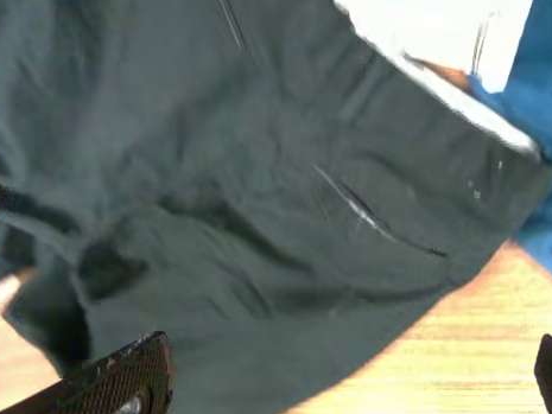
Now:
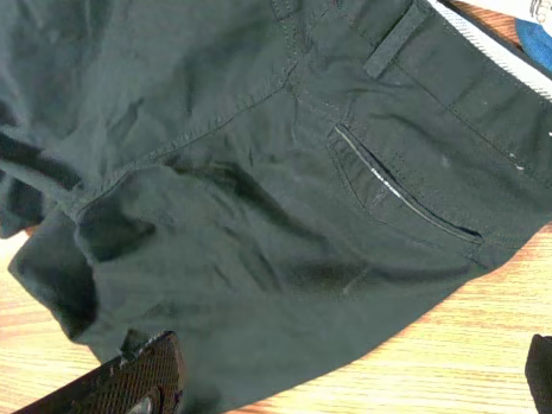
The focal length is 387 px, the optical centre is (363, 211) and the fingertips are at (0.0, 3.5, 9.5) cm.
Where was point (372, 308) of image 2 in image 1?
[357, 328]
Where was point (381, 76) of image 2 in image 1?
[353, 121]
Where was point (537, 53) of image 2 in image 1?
[484, 96]
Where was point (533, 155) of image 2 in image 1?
[487, 183]
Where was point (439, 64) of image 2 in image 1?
[402, 109]
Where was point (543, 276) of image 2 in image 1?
[507, 289]
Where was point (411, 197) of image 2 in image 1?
[385, 225]
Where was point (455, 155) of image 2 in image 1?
[420, 187]
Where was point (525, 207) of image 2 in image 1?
[484, 228]
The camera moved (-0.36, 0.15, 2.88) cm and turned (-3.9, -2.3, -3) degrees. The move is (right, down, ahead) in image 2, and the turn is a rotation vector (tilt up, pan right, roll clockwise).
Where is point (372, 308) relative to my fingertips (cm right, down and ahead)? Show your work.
Match in image 1: (357, 328)
Lens distortion: small
Without the rotation = (357, 328) rotated by (3.9, 2.3, 3) degrees = (367, 300)
Parallax in y = 300 - 308 = -8 px, too small to triangulate
Depth ~ 28.4 cm
Right of the camera = (x - centre x) * depth / focal length = (372 - 363) * 28.4 / 387 = 0.7 cm
Down from the camera = (y - centre y) * depth / focal length = (308 - 211) * 28.4 / 387 = 7.1 cm
Offset = (right, down, depth) - fingertips = (0.7, 7.1, 28.4) - (0.0, 3.5, 9.5) = (0.7, 3.6, 18.9) cm
If I closed now, would that point be between the fingertips? no
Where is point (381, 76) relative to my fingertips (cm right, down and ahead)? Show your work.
Match in image 1: (353, 121)
Lens distortion: small
Without the rotation = (353, 121) rotated by (3.9, 2.3, 3) degrees = (374, 93)
Parallax in y = 93 - 76 = 17 px
Pixels from centre = 93 - 211 = -118 px
Depth = (focal length * move down - pixels from centre * move ahead) / parallax = (387 * 0.15 - (-118) * 2.88) / 17 = (58.05 - (-339.84)) / 17 = 397.89 / 17 = 23.4 cm
Right of the camera = (x - centre x) * depth / focal length = (381 - 363) * 23.4 / 387 = 1.1 cm
Down from the camera = (y - centre y) * depth / focal length = (76 - 211) * 23.4 / 387 = -8.2 cm
Offset = (right, down, depth) - fingertips = (1.1, -8.2, 23.4) - (0.0, 3.5, 9.5) = (1.1, -11.7, 13.9) cm
If I closed now, would that point be between the fingertips? no
